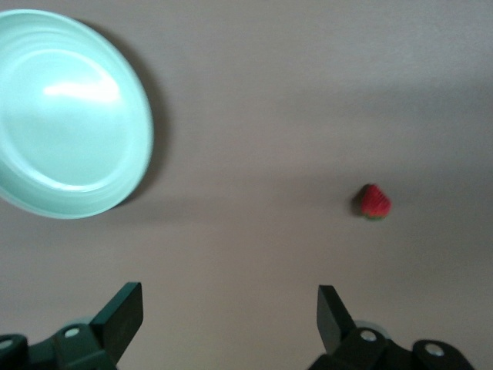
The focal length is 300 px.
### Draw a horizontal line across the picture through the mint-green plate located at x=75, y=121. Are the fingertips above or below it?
Below

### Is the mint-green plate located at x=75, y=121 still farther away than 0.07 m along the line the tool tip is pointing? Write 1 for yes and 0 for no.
1

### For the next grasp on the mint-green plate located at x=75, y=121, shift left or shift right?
Left

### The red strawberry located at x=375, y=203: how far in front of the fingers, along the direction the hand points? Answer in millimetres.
154 mm

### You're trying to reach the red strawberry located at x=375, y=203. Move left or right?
Right

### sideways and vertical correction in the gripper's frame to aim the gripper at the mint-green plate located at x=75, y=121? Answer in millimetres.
Left 170 mm, then up 119 mm

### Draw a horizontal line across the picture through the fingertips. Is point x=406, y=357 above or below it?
Below

